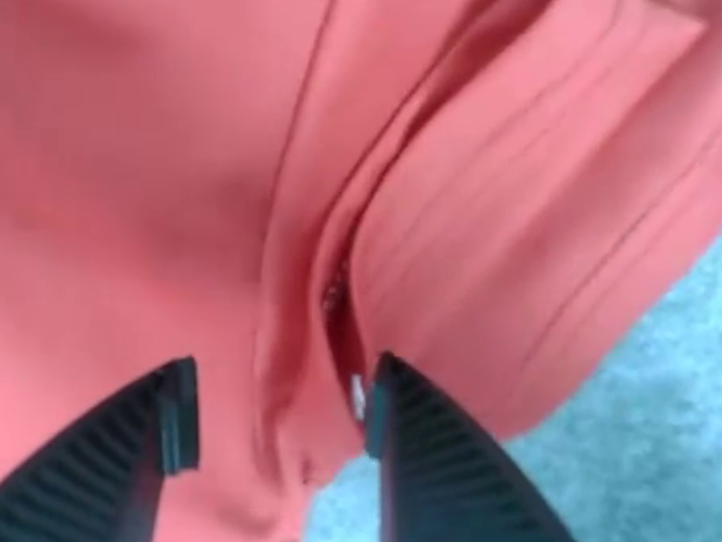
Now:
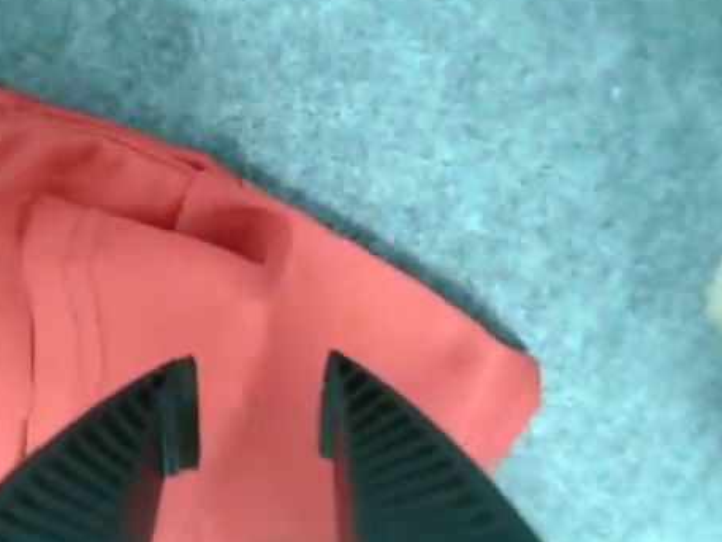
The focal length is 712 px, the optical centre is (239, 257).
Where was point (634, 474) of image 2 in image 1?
out of view
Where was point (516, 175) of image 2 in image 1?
out of view
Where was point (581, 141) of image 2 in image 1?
out of view
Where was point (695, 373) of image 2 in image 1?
out of view
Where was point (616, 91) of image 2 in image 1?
out of view
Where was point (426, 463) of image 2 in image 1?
on the gripper
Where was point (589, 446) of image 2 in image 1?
out of view
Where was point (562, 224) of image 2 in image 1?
out of view
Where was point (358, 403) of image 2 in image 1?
on the gripper
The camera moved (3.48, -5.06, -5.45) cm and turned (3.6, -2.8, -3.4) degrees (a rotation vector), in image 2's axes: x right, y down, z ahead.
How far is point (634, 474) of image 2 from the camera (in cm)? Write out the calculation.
In image 1: out of view, so can't triangulate
Estimated depth ~ 20.7 cm
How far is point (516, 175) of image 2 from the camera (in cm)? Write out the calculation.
In image 1: out of view, so can't triangulate
Estimated depth ~ 17.4 cm
